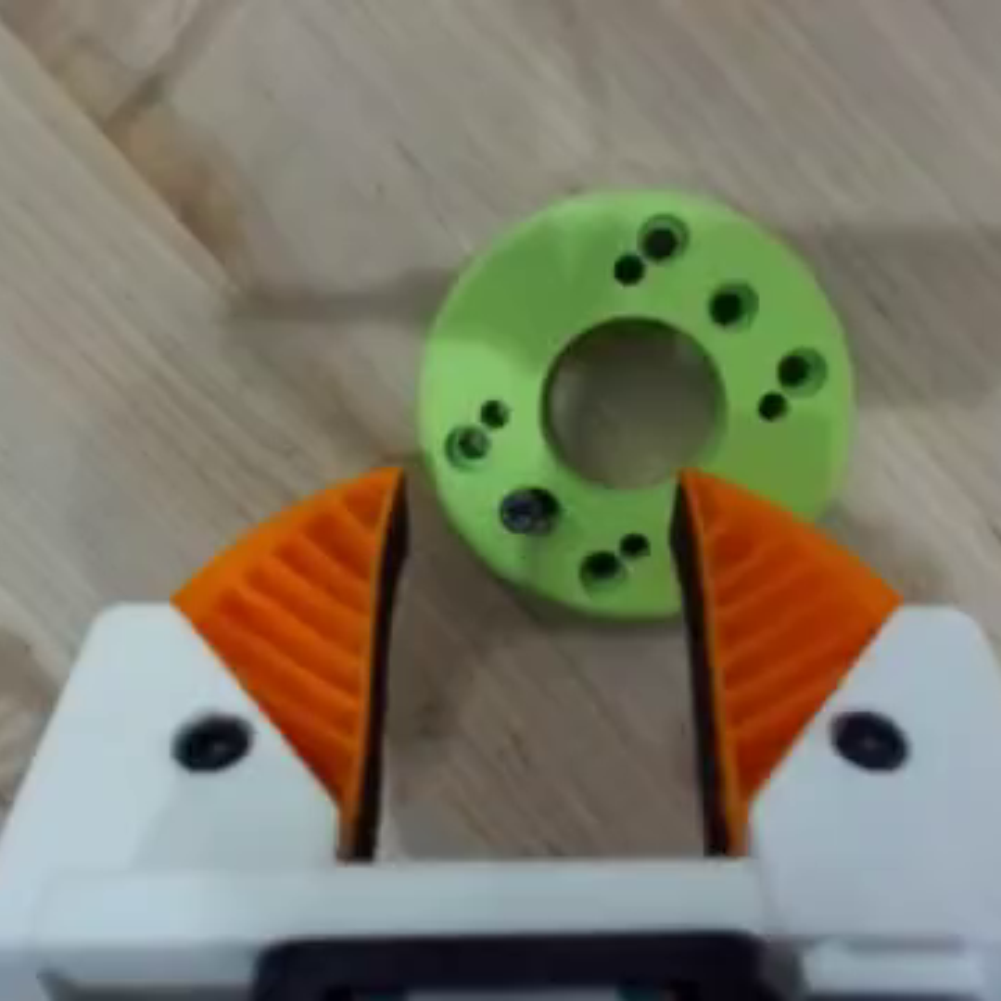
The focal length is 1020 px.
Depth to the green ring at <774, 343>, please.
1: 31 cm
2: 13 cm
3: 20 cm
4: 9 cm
3
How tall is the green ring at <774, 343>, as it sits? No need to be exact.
2 cm
